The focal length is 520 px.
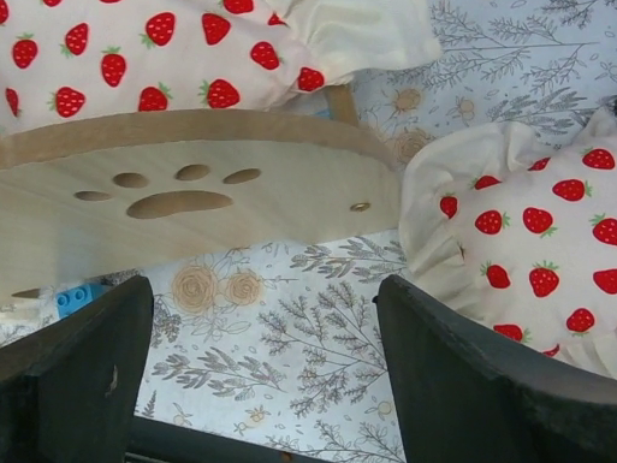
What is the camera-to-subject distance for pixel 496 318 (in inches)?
13.81

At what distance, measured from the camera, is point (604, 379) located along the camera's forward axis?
80 millimetres

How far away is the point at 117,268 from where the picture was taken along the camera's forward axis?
35.4cm

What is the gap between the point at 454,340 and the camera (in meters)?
0.10

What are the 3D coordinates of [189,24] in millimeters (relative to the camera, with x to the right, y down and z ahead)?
(-61, -106, 260)

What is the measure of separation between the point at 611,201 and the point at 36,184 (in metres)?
0.31

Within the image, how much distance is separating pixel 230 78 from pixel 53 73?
0.319 ft

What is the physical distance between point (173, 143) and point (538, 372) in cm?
13.5

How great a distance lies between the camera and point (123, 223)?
256mm

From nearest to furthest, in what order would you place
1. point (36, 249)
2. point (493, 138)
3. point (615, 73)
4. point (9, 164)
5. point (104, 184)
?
point (9, 164), point (104, 184), point (36, 249), point (493, 138), point (615, 73)

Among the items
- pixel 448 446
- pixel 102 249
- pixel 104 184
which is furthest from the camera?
pixel 102 249

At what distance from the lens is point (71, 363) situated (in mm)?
87

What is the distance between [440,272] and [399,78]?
0.16m

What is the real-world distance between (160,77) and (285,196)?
0.294 ft

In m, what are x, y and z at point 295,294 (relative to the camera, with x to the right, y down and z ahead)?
(-0.011, 0.048, 0.407)

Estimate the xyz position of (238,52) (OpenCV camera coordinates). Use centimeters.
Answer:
(-3.6, -9.2, 26.4)

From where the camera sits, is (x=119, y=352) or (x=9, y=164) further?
(x=9, y=164)

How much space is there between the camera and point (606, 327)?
1.089 ft

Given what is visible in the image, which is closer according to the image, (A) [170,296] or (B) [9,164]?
(B) [9,164]

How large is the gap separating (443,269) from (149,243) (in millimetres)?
196

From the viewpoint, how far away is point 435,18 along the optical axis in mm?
425

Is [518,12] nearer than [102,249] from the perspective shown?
No

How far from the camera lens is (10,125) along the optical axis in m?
0.28
